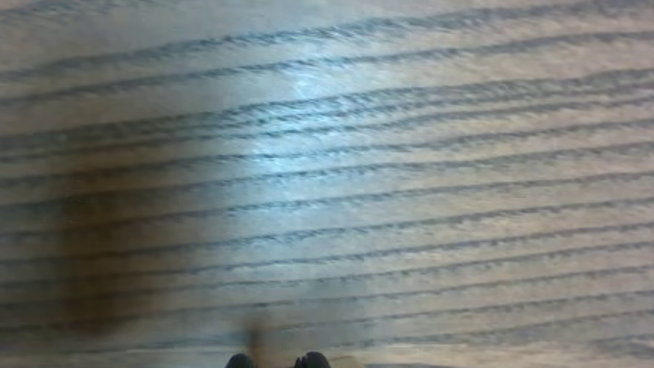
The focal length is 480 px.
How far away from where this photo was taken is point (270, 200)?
120mm

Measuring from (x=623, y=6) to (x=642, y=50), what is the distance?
0.01 meters

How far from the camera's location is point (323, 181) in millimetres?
124

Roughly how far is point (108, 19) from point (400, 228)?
0.290ft

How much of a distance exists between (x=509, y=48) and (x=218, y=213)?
0.296 ft

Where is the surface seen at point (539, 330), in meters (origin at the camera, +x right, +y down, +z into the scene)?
(0.061, 0.043, 0.144)

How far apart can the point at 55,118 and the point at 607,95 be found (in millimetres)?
148

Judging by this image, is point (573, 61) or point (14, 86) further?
point (573, 61)

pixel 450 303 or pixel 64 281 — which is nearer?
pixel 64 281

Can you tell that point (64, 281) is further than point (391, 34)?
No

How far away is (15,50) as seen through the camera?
10.2 cm

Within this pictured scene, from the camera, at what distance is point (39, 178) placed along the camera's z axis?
103 mm

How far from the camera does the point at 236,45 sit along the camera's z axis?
116 mm

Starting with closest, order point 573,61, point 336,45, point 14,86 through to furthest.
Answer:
point 14,86 < point 336,45 < point 573,61

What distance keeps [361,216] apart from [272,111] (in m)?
0.04

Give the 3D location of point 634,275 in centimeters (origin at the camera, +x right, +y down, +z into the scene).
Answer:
(9.1, 2.8, 15.3)

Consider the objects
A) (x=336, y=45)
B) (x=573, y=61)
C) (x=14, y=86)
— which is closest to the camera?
(x=14, y=86)

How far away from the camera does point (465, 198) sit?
0.445 feet

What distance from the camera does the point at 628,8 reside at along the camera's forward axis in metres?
0.15

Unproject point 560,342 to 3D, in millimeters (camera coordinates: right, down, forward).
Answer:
(68, 47, 146)

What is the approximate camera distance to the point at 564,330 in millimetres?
146

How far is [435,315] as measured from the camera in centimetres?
13.4

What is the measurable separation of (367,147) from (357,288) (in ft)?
0.12
